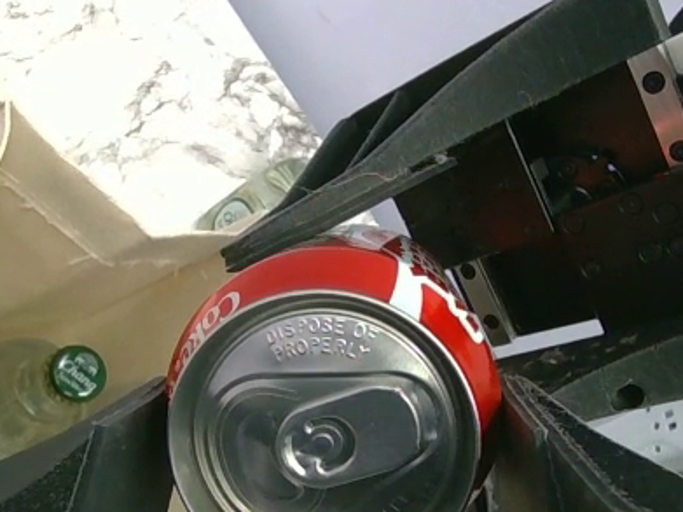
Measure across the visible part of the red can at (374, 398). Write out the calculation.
Actual size ≈ 6.0 cm
Opposite edges: (176, 476), (491, 354)
Size in pixels = √((491 - 176)² + (476 - 354)²) = 338 px
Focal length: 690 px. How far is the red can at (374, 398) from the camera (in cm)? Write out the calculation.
Distance = focal length × actual size / size in pixels = 690 × 6.0 / 338 = 12.2 cm
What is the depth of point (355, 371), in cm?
11.7
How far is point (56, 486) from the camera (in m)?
0.087
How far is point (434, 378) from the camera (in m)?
0.117
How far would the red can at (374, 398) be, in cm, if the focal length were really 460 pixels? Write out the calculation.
Distance = focal length × actual size / size in pixels = 460 × 6.0 / 338 = 8.2 cm
